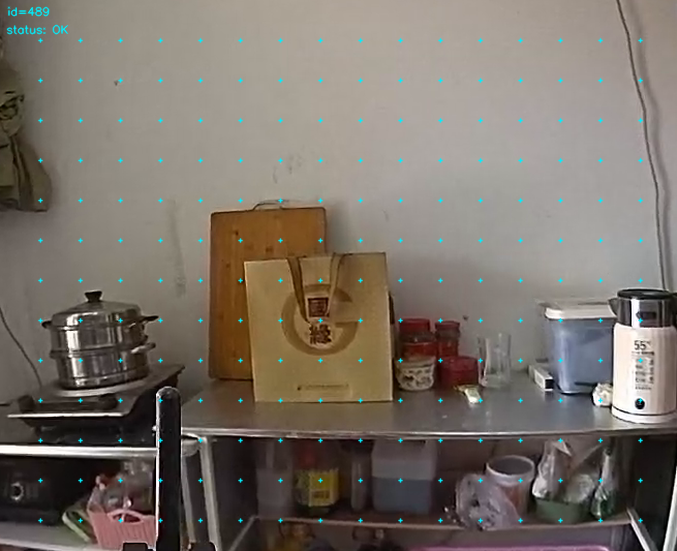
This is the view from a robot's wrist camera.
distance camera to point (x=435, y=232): 159 centimeters
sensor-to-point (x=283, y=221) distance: 161 centimeters
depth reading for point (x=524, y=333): 156 centimeters
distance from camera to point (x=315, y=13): 160 centimeters
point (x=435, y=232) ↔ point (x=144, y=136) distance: 81 centimeters
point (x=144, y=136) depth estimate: 168 centimeters
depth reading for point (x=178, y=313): 169 centimeters
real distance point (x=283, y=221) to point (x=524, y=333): 66 centimeters
